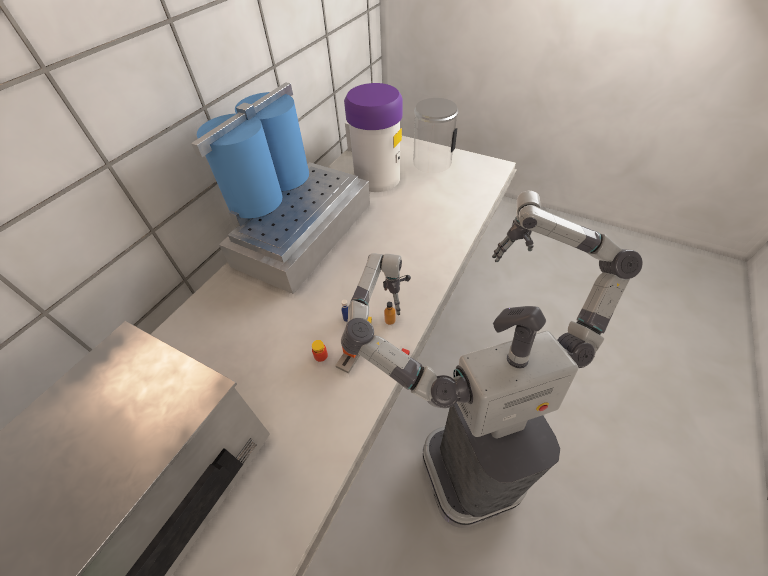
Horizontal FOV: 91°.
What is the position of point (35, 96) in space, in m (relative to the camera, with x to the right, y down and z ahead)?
(-1.301, -0.715, 1.422)

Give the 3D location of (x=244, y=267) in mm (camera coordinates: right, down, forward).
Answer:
(-770, -113, 2103)

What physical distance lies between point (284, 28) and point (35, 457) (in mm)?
2477

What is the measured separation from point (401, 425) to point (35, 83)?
2.383 meters

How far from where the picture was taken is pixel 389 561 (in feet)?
6.509

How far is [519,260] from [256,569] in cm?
284.2

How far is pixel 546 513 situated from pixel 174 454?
1967 mm

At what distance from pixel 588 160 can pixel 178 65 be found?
3.074 meters

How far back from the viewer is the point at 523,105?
3.183 meters

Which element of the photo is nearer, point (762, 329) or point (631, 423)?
point (631, 423)

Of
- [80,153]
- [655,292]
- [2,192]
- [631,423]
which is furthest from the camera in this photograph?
[655,292]

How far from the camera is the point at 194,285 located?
2430 mm

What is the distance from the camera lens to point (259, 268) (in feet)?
6.636

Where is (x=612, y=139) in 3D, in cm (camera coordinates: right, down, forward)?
(182.7, -118.7, 304.5)

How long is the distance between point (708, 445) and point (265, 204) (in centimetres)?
294.3

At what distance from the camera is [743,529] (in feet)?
6.637

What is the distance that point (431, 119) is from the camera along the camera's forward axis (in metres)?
2.422

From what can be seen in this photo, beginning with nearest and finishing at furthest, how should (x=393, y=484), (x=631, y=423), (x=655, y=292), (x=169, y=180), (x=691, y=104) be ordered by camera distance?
1. (x=169, y=180)
2. (x=393, y=484)
3. (x=631, y=423)
4. (x=691, y=104)
5. (x=655, y=292)

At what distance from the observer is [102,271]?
1863mm

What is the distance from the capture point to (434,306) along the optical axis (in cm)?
196.7

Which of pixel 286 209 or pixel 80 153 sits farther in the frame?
pixel 286 209

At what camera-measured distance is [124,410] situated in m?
1.144

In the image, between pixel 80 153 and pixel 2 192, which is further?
pixel 80 153
